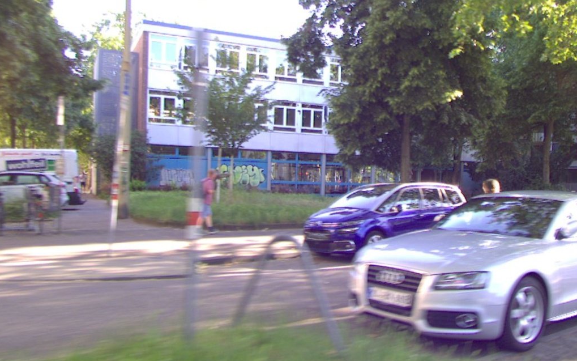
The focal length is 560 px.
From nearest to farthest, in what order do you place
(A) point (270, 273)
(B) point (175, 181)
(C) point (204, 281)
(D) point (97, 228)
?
(C) point (204, 281), (A) point (270, 273), (D) point (97, 228), (B) point (175, 181)

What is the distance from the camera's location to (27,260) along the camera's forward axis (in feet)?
33.2

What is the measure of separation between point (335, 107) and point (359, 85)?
120cm

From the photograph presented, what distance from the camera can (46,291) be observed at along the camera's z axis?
7.53 metres

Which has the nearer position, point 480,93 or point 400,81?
point 400,81

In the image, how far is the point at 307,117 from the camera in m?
48.1

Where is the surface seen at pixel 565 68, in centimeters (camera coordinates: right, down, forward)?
(1489, -577, 2928)

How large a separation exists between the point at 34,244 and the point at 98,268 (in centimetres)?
337

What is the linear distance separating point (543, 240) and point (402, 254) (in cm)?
136

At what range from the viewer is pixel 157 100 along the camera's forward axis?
45251 millimetres

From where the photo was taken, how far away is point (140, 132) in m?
38.9

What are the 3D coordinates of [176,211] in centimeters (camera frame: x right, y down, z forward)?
(-330, 87, 1697)

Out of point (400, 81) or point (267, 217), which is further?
point (400, 81)

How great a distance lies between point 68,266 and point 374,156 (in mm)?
18190

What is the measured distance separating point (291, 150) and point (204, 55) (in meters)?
39.5

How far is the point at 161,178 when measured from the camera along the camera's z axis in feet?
132

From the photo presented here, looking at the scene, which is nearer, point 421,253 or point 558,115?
point 421,253

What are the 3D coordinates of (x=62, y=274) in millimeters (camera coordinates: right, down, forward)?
(-3419, 1363, 8771)

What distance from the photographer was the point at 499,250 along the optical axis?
15.7 feet

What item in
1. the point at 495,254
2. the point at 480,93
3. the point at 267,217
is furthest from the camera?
the point at 480,93

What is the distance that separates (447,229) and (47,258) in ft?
25.0

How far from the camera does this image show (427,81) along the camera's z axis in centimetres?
1994

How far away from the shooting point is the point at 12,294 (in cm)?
731
